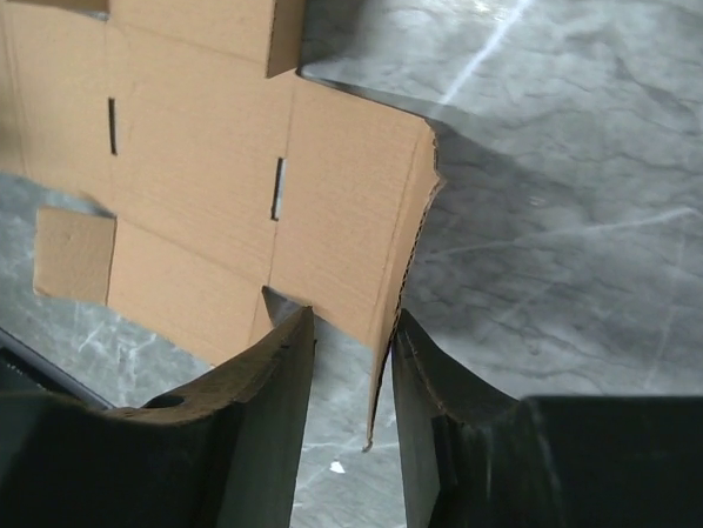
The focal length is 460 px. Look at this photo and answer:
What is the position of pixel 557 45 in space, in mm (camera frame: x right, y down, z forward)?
(65, -69, 143)

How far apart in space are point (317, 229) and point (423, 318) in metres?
0.060

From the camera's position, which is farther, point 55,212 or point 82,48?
point 55,212

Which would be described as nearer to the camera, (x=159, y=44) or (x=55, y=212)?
(x=159, y=44)

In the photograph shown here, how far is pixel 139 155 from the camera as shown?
0.790 feet

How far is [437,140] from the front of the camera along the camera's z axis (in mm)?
170

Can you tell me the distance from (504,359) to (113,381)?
10.96 inches

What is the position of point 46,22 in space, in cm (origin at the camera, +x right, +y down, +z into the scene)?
(-15.5, -12.3, 23.8)

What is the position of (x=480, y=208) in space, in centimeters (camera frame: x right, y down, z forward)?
(4.8, -2.1, 17.2)

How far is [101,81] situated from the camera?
0.773 feet

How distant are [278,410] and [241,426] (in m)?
0.027

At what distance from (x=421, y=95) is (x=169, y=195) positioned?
0.142 metres

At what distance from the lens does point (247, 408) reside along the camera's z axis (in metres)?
0.076

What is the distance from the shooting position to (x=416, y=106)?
17.0 cm

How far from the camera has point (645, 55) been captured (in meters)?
0.134

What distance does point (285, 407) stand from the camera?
0.107 meters

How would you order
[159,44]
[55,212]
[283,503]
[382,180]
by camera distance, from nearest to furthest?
[283,503] → [382,180] → [159,44] → [55,212]

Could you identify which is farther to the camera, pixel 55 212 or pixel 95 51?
pixel 55 212

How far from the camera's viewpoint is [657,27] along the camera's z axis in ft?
0.427

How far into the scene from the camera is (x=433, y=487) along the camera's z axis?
0.064 meters

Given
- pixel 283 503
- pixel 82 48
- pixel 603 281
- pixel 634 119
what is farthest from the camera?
pixel 82 48

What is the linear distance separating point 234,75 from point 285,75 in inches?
1.01

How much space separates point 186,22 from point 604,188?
182 millimetres
